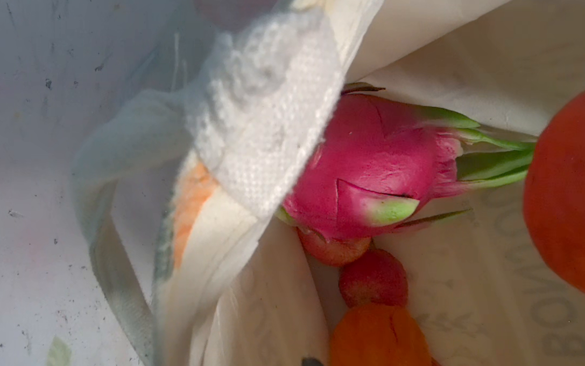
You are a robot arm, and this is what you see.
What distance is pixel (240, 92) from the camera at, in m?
~0.059 meters.
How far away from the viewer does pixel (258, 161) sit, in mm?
~63 millimeters.
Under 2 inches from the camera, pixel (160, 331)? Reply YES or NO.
NO.
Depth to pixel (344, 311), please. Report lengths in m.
~0.292 meters.
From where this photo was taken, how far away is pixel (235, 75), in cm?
~5.9 centimeters.
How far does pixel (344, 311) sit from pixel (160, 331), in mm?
~245 millimeters.
